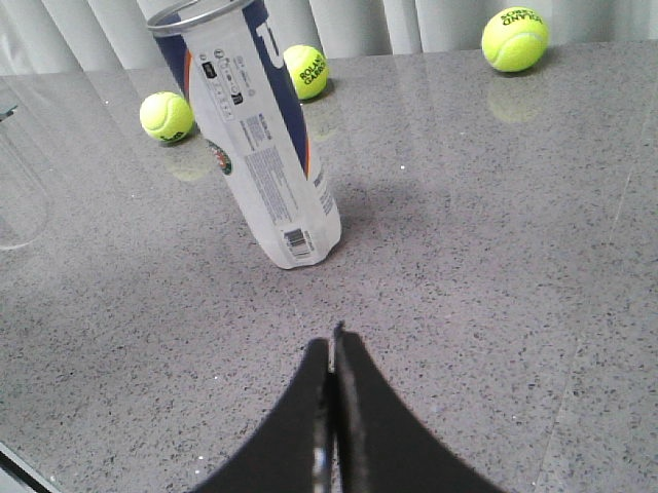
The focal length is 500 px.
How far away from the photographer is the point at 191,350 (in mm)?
384

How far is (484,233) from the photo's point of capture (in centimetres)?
39.3

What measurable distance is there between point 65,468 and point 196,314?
0.135 m

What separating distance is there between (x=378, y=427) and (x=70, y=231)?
58.8cm

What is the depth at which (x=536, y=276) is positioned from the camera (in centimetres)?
34.8

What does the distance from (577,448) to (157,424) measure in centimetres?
25.4

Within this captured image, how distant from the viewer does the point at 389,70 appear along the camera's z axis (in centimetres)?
68.1

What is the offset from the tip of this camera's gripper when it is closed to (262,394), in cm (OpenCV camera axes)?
(-4.5, 7.4, 21.9)

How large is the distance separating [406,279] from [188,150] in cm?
39.8

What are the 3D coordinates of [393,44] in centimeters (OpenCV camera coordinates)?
(9.5, -26.6, 71.2)

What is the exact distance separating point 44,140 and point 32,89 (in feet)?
1.196

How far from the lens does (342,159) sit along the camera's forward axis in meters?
0.538

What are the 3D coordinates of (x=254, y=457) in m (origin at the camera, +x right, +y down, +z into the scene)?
(-0.010, 0.030, 0.069)

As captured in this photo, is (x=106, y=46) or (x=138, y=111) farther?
(x=106, y=46)

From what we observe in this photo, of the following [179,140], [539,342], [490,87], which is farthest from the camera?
[179,140]

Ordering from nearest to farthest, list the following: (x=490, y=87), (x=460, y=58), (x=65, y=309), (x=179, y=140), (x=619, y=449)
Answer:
1. (x=619, y=449)
2. (x=65, y=309)
3. (x=490, y=87)
4. (x=460, y=58)
5. (x=179, y=140)

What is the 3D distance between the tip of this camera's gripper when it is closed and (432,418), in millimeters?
198

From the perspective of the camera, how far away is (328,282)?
1.310 ft

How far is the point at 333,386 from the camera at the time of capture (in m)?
0.090

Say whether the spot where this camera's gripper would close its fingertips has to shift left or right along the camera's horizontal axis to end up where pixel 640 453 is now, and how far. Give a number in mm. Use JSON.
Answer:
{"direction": "right", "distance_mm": 150}

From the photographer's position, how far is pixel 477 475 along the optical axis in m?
0.064

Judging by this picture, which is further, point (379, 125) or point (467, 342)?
point (379, 125)

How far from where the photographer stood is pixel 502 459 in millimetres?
264

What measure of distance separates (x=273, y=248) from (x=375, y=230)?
0.298ft

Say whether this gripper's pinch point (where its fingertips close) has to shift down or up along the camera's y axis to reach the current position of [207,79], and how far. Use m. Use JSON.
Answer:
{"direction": "up", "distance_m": 0.123}

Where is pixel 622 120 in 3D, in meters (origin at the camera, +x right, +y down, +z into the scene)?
(0.264, -0.102, 0.454)

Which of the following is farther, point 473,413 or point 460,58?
point 460,58
